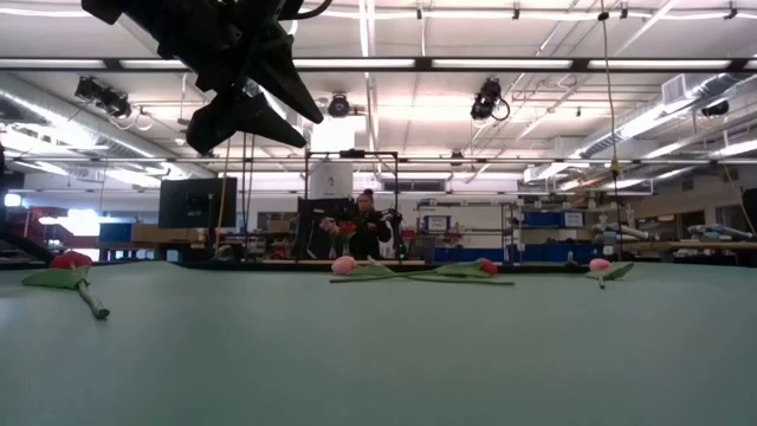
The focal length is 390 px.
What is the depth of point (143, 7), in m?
0.321
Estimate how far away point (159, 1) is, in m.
0.318
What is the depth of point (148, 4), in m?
0.319
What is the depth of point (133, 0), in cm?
32.0
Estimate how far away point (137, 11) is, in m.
0.324
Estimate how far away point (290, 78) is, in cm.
34.5
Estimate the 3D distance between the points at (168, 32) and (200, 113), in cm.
7.4
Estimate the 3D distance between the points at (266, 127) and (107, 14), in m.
0.167
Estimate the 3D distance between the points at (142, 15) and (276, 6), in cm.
11.9
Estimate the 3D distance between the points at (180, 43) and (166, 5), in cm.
3.0
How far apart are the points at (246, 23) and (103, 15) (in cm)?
15.2
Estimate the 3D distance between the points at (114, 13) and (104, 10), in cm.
1.2
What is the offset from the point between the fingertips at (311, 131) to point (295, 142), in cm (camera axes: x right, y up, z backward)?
-1.7, -1.0, -0.4
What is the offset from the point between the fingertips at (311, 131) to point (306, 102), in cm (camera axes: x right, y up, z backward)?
-0.1, 2.2, 2.1
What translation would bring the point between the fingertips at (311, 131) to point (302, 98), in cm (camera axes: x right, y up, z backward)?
-0.4, 2.4, 2.5
